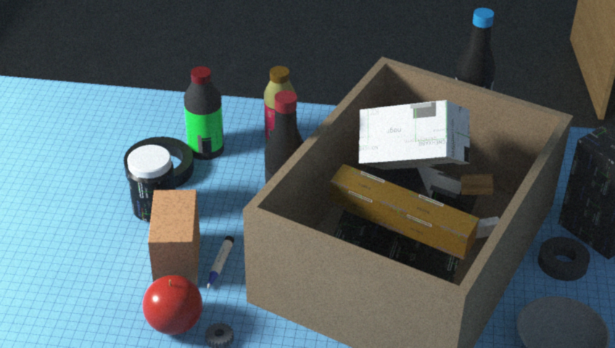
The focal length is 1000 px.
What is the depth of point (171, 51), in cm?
296.7
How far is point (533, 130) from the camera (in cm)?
144.6
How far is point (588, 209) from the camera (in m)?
1.425
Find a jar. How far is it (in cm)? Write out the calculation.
Pixel: (149, 177)
Opposite edges: (129, 186), (174, 180)
Apparent size = √((174 - 129)² + (186 - 180)²) = 45 px
Actual size ≈ 6.5 cm
Depth = focal length · actual size / apparent size = 1000 · 6.5 / 45 = 144.4 cm
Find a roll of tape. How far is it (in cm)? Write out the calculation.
Pixel: (562, 267)
Opposite edges: (539, 252), (588, 265)
Apparent size = √((588 - 539)² + (265 - 252)²) = 51 px
Actual size ≈ 6.9 cm
Depth = focal length · actual size / apparent size = 1000 · 6.9 / 51 = 135.3 cm
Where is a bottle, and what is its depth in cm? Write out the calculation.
Pixel: (204, 116)
Opposite edges: (185, 114), (222, 112)
Apparent size = √((222 - 185)² + (114 - 112)²) = 37 px
Actual size ≈ 5.7 cm
Depth = focal length · actual size / apparent size = 1000 · 5.7 / 37 = 154.1 cm
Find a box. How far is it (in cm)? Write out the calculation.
Pixel: (415, 135)
Opposite edges: (359, 138), (469, 131)
Apparent size = √((469 - 359)² + (138 - 131)²) = 110 px
Actual size ≈ 14.8 cm
Depth = focal length · actual size / apparent size = 1000 · 14.8 / 110 = 134.5 cm
